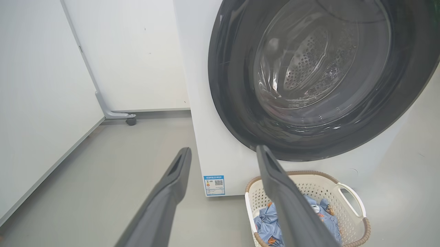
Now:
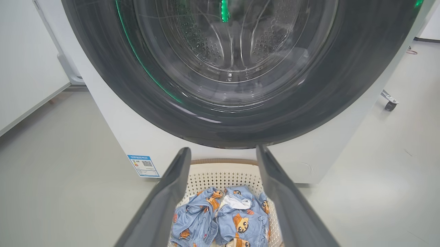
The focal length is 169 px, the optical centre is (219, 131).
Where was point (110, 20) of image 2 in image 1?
[235, 70]
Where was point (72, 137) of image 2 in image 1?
[121, 168]
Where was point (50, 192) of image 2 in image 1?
[119, 223]
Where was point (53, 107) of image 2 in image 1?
[89, 141]
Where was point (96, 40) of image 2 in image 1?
[221, 85]
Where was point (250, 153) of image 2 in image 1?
[311, 165]
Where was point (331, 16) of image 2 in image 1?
[382, 62]
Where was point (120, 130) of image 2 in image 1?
[205, 155]
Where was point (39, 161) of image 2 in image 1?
[96, 195]
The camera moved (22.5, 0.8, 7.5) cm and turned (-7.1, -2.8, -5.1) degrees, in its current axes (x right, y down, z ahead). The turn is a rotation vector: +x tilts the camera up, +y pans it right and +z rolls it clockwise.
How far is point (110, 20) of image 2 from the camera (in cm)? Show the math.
In image 1: (235, 70)
Lens distortion: too large to triangulate
Depth by eye ≈ 24.6 cm
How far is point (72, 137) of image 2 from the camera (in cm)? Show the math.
In image 1: (121, 168)
Lens distortion: too large to triangulate
Depth by eye ≈ 70.6 cm
